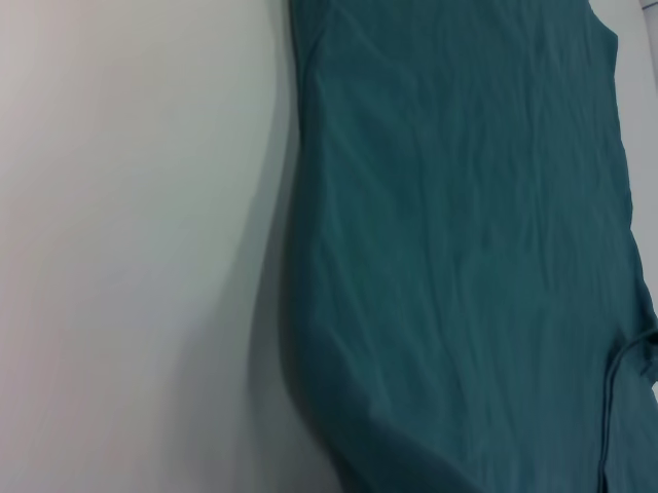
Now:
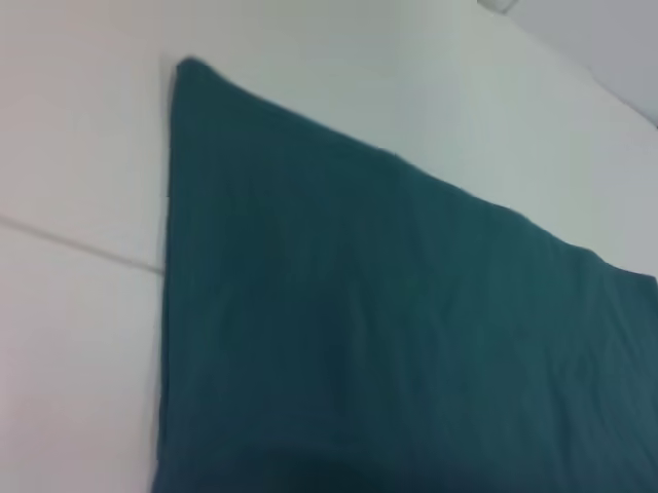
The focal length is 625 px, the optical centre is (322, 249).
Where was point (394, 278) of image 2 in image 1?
out of view
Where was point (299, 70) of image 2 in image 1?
out of view
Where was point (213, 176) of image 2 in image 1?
out of view
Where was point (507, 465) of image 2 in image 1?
[522, 160]
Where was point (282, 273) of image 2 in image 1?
out of view
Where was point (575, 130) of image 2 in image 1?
out of view
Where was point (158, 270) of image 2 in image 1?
out of view
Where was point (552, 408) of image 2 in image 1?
[552, 145]
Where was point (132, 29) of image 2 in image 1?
out of view
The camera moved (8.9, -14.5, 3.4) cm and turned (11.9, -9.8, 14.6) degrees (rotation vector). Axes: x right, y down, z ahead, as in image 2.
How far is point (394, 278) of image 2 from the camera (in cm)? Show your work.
Same point in image 1: out of view, so can't triangulate
Depth by eye: about 40.8 cm
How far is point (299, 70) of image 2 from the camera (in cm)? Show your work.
Same point in image 1: out of view, so can't triangulate
Depth by eye: about 47.4 cm
